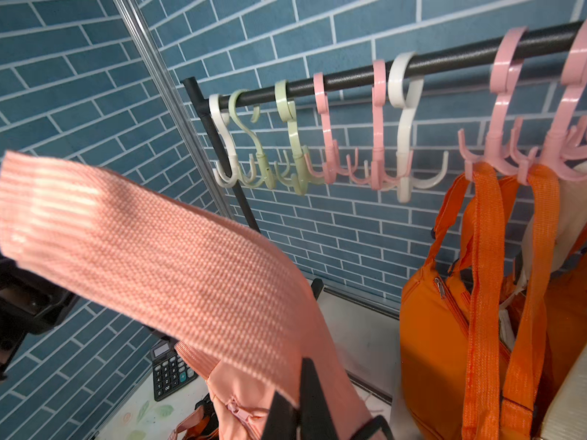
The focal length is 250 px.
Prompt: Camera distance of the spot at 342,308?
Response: Roughly 70.9 centimeters.

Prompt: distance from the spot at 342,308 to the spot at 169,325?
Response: About 69.5 centimeters.

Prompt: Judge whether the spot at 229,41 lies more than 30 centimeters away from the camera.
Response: Yes.

